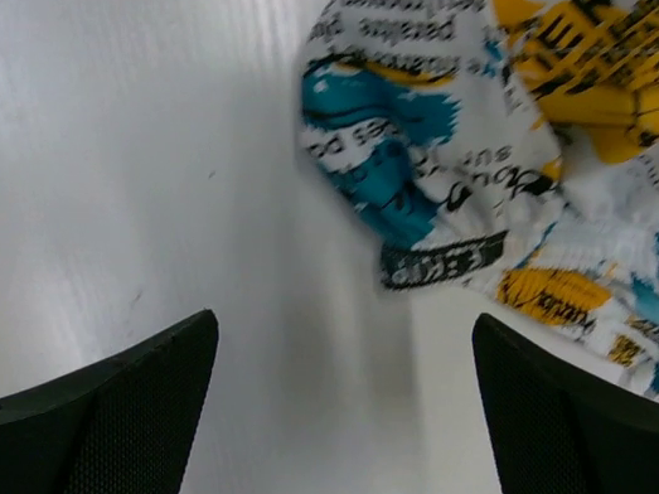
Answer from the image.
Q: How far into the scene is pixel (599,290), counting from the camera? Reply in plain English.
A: From where the picture was taken, pixel (599,290) is about 226 mm away.
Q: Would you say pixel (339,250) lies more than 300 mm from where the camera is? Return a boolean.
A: false
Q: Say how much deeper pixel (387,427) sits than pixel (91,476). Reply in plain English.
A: The offset in depth of pixel (387,427) relative to pixel (91,476) is 150 mm.
